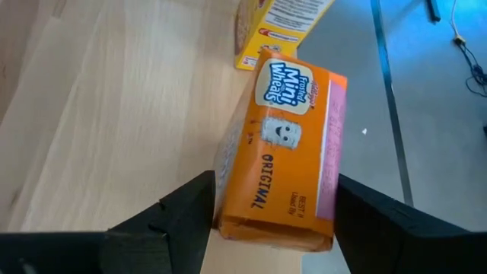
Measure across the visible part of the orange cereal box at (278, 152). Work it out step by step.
True size ~ 6.9 cm
Edge pixels: (270, 244), (288, 55)
Apparent size = sqrt((288 - 270)**2 + (244 - 55)**2) = 190 px
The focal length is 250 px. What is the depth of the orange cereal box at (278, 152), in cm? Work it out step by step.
Depth = focal length * true size / apparent size = 250 * 6.9 / 190 = 9.1 cm
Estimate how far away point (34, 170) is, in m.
0.285
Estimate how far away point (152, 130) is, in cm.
19.6
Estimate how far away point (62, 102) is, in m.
0.318
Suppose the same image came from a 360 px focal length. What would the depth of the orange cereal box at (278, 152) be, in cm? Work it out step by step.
Depth = focal length * true size / apparent size = 360 * 6.9 / 190 = 13.1 cm
